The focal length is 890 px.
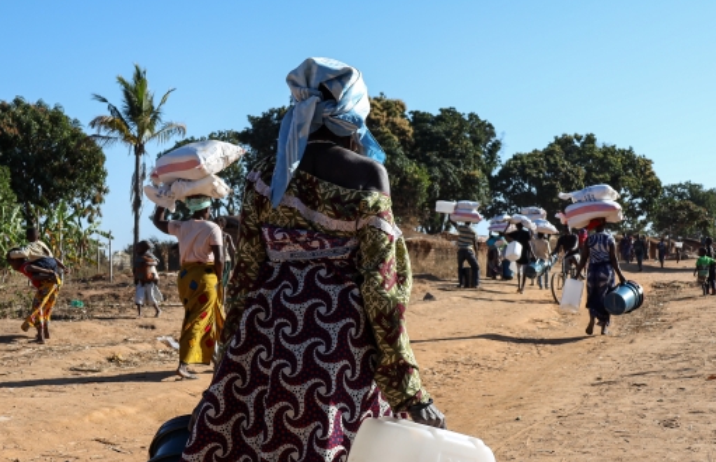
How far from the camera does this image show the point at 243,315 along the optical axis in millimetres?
2725

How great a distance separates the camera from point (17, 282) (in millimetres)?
21424

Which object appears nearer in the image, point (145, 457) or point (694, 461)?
point (694, 461)

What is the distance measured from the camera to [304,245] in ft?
8.94

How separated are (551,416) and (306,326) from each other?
4426 millimetres

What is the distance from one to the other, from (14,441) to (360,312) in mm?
4643

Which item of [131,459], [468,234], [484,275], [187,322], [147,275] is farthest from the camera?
[484,275]

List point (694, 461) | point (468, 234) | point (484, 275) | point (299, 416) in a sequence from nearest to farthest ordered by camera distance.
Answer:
point (299, 416) < point (694, 461) < point (468, 234) < point (484, 275)

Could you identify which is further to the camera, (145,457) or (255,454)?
(145,457)

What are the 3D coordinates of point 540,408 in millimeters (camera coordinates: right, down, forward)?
(1464, 1425, 7048)

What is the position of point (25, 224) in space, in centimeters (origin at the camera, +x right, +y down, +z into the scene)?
(-981, -17, 2641)

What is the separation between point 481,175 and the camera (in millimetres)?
42559

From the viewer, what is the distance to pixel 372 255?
2640 millimetres

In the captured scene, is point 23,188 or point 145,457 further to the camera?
point 23,188

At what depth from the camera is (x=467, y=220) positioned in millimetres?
23902

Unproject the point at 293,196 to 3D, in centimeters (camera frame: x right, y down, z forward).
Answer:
(-20, -10, 274)

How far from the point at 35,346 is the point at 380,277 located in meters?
9.91

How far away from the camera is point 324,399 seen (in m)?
2.58

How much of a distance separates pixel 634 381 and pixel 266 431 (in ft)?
19.1

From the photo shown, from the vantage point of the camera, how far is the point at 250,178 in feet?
9.43

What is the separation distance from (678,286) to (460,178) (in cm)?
1945

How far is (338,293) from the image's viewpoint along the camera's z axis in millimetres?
2684

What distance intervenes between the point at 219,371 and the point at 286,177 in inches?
24.7
